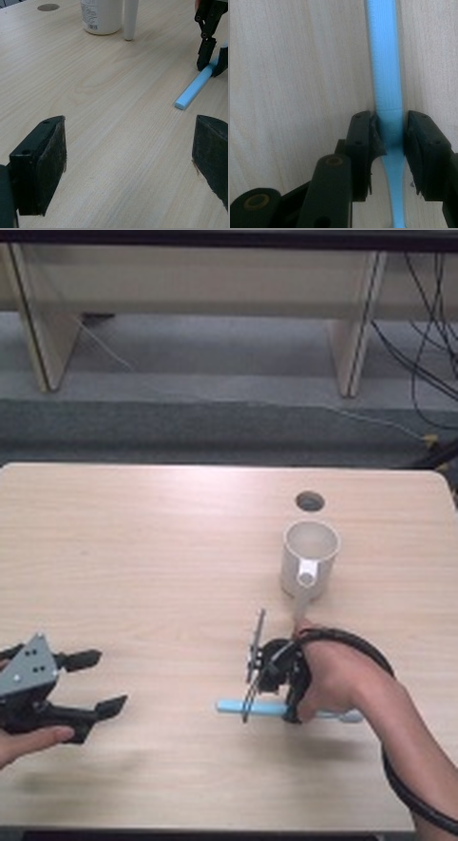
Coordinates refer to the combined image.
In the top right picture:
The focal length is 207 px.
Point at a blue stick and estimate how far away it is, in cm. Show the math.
Pixel: (388, 71)
Endpoints: (376, 114), (403, 112)
Size in the image = sqrt((403 - 376)**2 + (114 - 112)**2) = 27 px
Real size ~ 1.2 cm
Distance from the camera = focal length * real size / size in the image = 207 * 1.2 / 27 = 9.2 cm
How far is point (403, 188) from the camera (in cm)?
12.0
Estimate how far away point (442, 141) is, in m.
0.069
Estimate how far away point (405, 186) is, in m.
0.122
